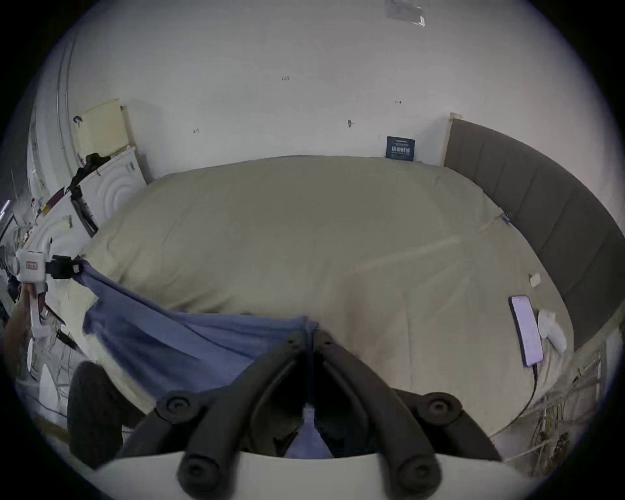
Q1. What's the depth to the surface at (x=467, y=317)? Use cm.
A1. Maybe 23.9 cm.

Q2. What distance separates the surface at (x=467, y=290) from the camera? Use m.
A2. Maybe 0.275 m.

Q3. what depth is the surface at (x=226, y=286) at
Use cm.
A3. About 32.2 cm.

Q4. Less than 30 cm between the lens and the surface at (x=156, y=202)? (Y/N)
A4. N

